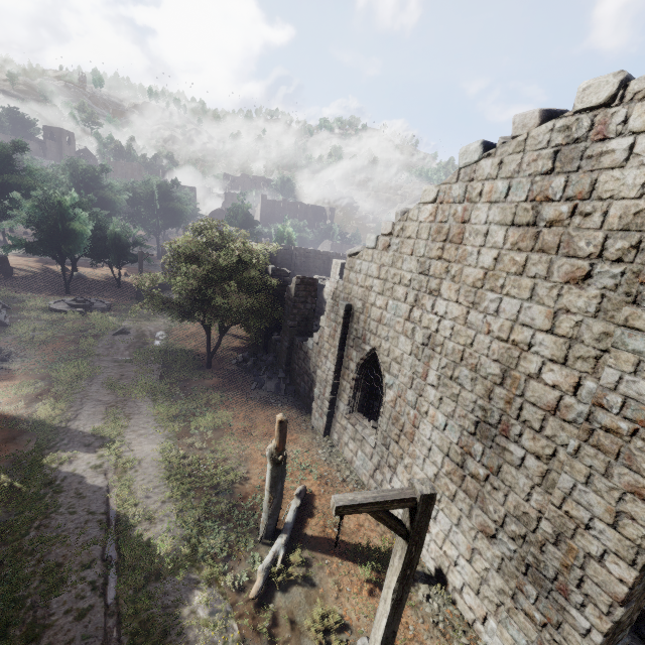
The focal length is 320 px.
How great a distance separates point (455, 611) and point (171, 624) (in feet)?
20.9

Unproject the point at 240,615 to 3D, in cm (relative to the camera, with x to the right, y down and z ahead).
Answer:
(-180, 640, 705)

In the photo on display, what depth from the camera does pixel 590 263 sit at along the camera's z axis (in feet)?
18.0

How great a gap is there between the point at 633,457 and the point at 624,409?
2.23ft

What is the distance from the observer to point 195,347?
2211cm

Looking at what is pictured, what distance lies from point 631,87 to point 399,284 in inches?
240

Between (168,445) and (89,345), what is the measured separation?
11.9 meters

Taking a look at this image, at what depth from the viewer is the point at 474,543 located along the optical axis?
24.5 ft

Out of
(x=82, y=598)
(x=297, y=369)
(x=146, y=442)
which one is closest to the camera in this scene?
(x=82, y=598)

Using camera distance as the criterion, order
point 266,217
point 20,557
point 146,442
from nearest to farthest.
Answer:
point 20,557
point 146,442
point 266,217

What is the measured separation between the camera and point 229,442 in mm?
12719

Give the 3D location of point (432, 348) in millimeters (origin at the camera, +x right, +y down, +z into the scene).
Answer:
(3002, 699, 8773)

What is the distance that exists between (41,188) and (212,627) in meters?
47.4

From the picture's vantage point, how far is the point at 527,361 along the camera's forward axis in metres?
6.46

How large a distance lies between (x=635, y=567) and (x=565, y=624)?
5.86 feet

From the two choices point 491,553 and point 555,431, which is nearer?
point 555,431

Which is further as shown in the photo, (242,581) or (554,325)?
(242,581)

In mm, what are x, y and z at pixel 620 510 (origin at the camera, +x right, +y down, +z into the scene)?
(4502, 2841, 4875)

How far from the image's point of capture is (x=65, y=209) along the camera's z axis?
27.8 m

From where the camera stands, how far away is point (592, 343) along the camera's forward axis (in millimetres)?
5477

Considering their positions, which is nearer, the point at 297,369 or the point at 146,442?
the point at 146,442

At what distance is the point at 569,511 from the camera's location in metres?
5.48

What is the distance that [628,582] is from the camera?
477 centimetres
